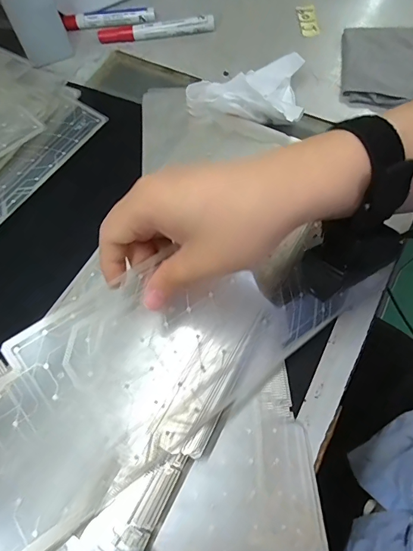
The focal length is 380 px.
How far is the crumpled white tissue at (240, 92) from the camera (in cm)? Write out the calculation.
Opposite edges: (186, 98), (304, 61)
Physical span across the view ~ 12.4 cm
Apparent span = sqrt((304 - 186)**2 + (98 - 61)**2) = 124 px
Distance = focal length * physical span / apparent span = 380 * 12.4 / 124 = 38.0 cm
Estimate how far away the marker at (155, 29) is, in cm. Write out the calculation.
Opposite edges: (98, 38), (214, 22)
Physical span across the view ~ 14.0 cm
Apparent span = sqrt((214 - 98)**2 + (38 - 22)**2) = 117 px
Distance = focal length * physical span / apparent span = 380 * 14.0 / 117 = 45.5 cm
